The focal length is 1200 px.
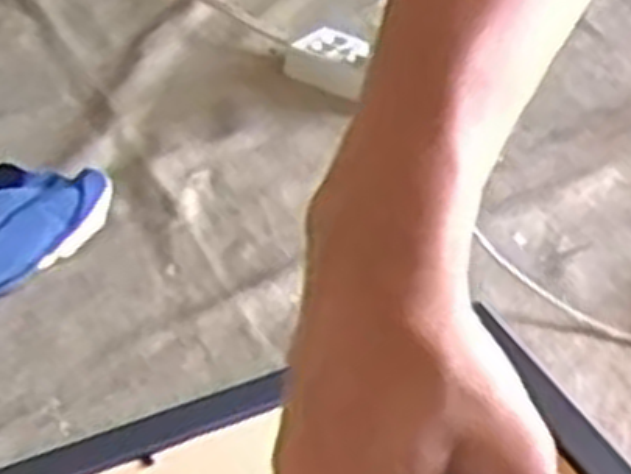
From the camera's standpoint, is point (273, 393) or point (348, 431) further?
point (273, 393)

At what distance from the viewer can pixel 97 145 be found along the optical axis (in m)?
0.78

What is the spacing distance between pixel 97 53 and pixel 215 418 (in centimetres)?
41.1

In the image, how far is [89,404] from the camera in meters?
0.58

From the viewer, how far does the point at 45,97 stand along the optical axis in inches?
32.47

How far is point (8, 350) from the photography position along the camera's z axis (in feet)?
2.04

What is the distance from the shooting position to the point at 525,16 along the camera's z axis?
1.162ft

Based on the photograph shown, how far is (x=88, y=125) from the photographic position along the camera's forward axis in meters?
0.80

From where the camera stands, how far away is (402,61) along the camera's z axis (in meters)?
0.36

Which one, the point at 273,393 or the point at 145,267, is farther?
the point at 145,267

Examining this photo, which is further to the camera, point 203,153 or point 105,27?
point 105,27

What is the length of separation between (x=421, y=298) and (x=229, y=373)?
0.852 feet

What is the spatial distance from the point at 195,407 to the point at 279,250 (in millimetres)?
143

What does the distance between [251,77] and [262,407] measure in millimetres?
351

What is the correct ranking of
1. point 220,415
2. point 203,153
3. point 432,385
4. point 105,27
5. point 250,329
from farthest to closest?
point 105,27
point 203,153
point 250,329
point 220,415
point 432,385

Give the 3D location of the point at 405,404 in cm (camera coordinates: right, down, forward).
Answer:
(2.5, 4.7, 33.4)

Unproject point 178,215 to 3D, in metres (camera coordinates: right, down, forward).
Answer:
(-0.080, -0.012, 0.711)

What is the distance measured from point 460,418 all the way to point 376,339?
0.03 m

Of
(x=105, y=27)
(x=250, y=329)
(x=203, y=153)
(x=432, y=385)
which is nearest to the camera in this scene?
(x=432, y=385)

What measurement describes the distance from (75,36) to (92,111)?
119 millimetres

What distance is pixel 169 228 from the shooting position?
0.70 metres

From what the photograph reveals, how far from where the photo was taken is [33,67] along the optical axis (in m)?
0.86

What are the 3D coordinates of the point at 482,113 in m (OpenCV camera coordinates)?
(0.049, -0.036, 0.350)
